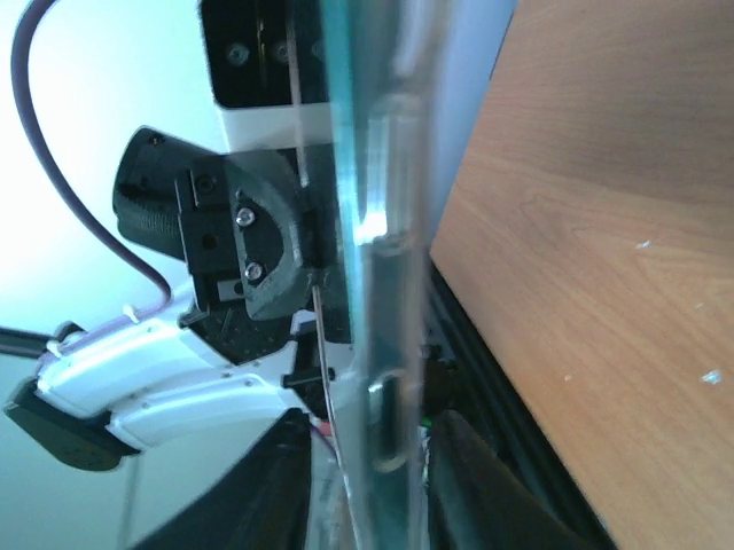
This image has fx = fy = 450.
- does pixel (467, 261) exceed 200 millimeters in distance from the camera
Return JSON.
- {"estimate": true}
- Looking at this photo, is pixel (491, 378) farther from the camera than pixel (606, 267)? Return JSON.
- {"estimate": true}
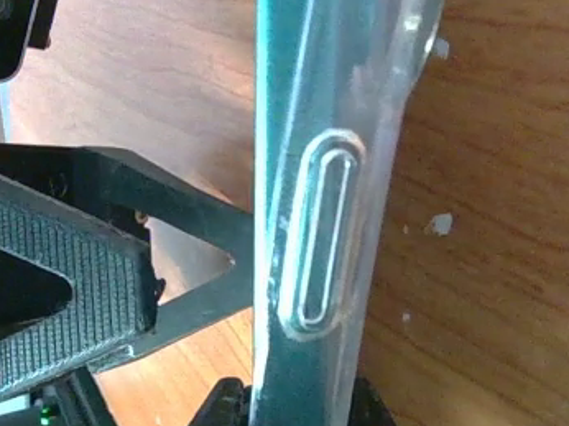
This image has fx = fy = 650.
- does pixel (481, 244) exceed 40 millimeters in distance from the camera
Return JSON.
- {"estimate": true}
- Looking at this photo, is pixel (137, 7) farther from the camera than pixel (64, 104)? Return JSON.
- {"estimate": false}
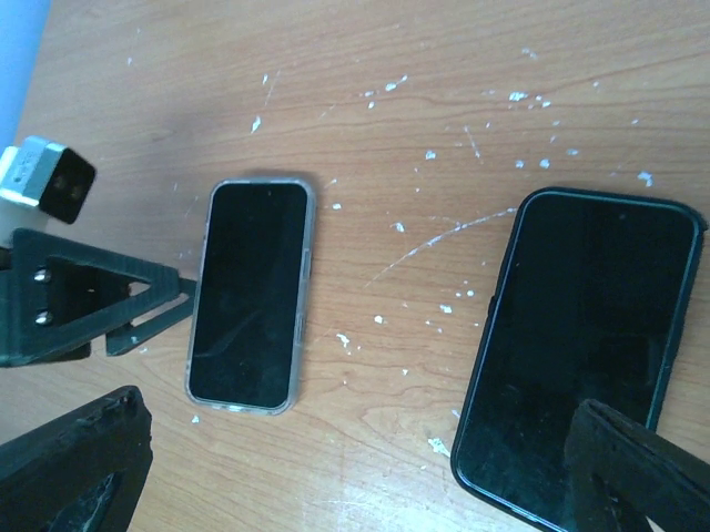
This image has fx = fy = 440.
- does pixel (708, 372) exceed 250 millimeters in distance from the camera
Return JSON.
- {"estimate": false}
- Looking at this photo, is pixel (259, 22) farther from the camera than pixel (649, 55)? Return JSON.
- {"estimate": true}
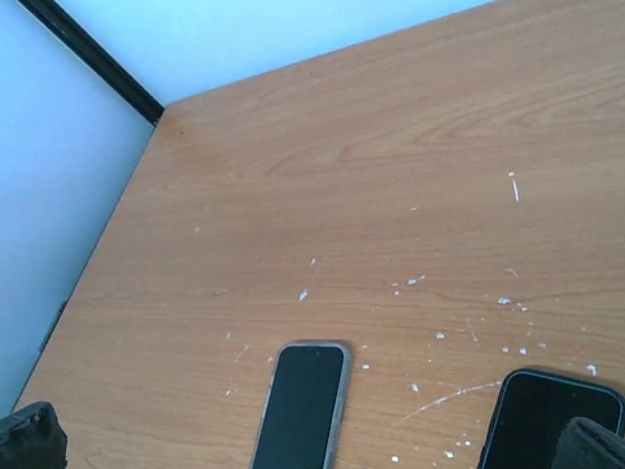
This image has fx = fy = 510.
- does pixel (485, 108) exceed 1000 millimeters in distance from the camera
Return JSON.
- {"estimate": false}
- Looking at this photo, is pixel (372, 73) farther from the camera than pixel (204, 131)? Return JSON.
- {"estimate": false}
